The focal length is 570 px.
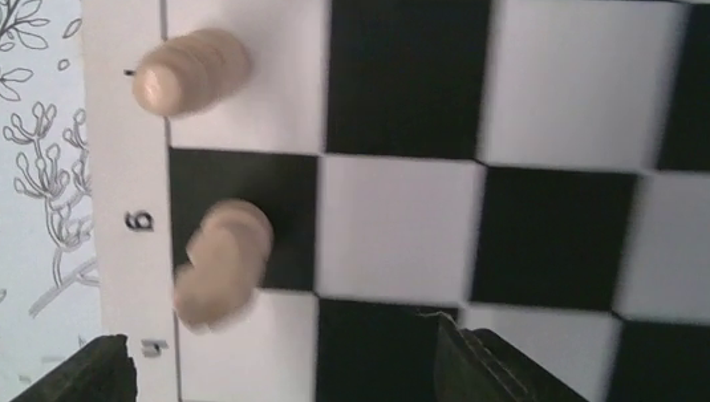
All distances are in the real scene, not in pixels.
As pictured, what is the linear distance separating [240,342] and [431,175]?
6.7 centimetres

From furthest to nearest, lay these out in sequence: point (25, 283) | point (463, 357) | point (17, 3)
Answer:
point (25, 283) > point (17, 3) > point (463, 357)

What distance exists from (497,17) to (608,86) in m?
0.029

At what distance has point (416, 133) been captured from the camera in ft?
0.438

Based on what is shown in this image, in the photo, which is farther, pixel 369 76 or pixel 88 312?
pixel 88 312

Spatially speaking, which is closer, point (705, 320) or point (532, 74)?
point (532, 74)

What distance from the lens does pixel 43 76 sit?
12.8 centimetres

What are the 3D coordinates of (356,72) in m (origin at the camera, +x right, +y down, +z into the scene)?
(0.000, -0.029, 0.128)

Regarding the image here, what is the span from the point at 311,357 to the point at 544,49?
9.5cm

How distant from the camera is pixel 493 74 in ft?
0.424

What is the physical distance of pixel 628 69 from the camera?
129mm

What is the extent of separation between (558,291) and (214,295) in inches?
3.39

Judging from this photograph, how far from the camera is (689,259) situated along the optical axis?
0.145 meters

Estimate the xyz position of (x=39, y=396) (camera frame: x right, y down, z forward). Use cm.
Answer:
(-3.9, 2.4, 6.8)

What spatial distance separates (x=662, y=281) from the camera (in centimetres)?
14.7

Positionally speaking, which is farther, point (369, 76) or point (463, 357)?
point (369, 76)

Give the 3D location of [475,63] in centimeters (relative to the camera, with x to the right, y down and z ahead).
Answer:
(2.6, -3.1, 12.8)

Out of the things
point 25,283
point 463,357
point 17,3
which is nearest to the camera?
point 463,357

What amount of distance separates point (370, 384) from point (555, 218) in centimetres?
6.4

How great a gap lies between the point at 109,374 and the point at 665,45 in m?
0.127

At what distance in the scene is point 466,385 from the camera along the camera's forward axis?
91 millimetres

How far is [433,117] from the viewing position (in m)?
0.132

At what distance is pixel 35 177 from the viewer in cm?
13.6
